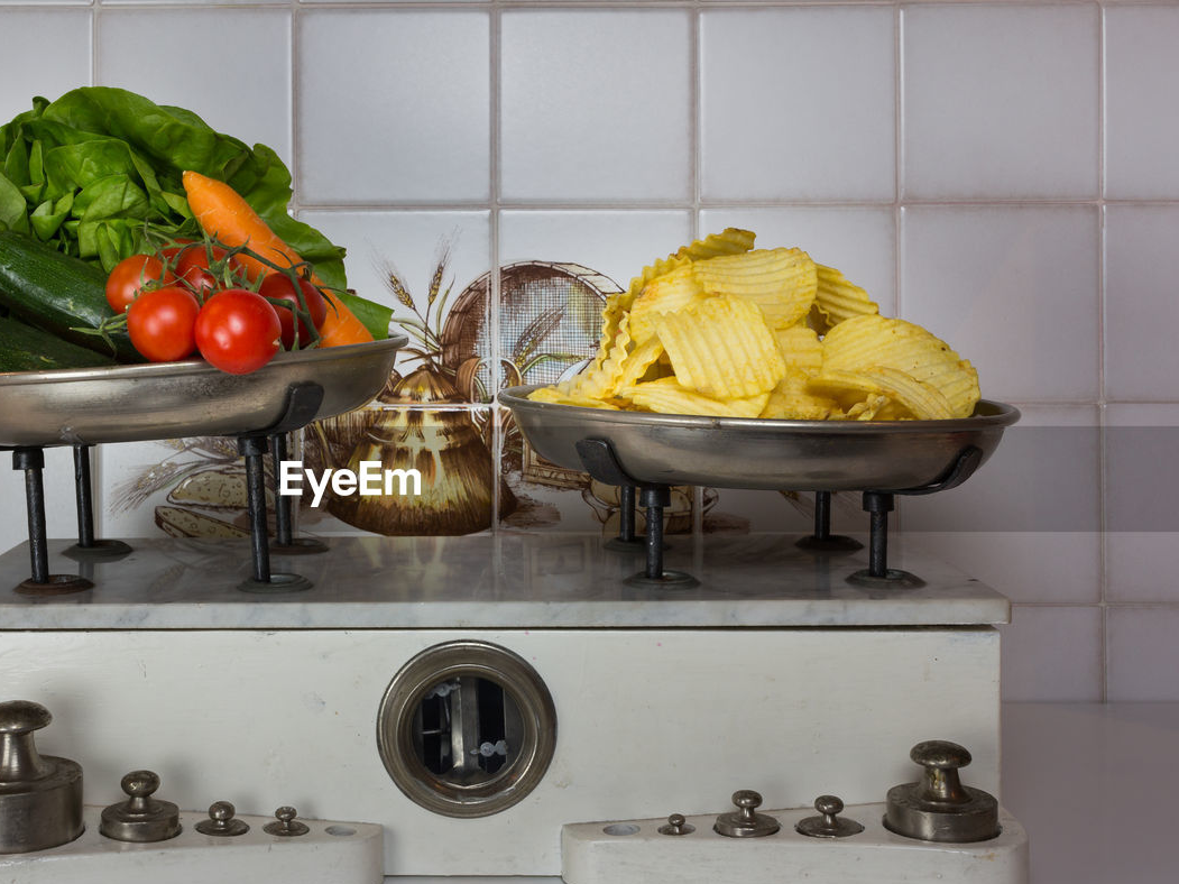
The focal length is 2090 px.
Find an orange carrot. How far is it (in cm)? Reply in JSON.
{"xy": [266, 245], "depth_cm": 101.6}
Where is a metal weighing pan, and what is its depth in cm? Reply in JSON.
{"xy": [763, 445], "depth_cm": 92.9}
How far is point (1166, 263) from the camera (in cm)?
128.1
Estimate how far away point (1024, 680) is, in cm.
130.8
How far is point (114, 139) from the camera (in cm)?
106.3
